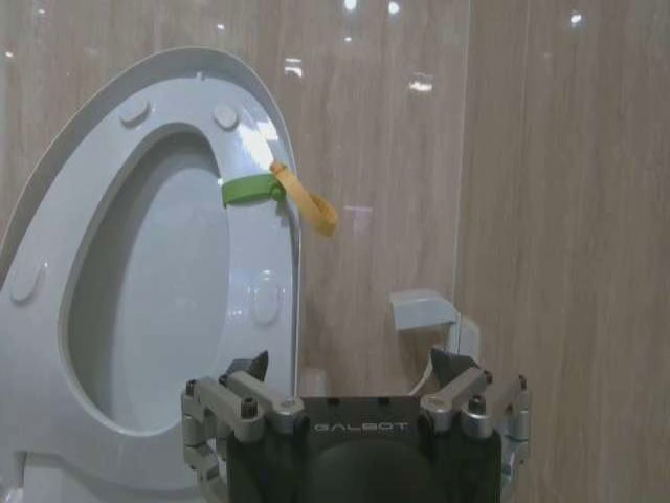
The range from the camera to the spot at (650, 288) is 27.8cm.
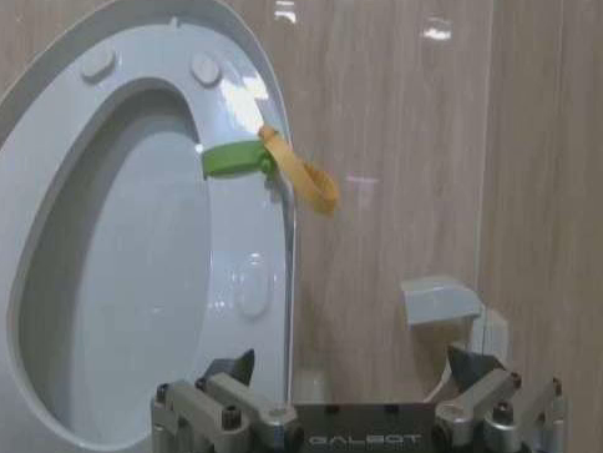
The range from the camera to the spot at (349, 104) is 71.1cm.
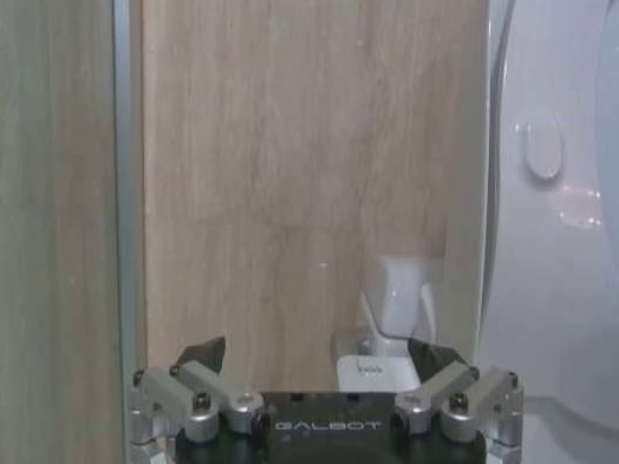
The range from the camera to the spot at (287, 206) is 63.7cm.
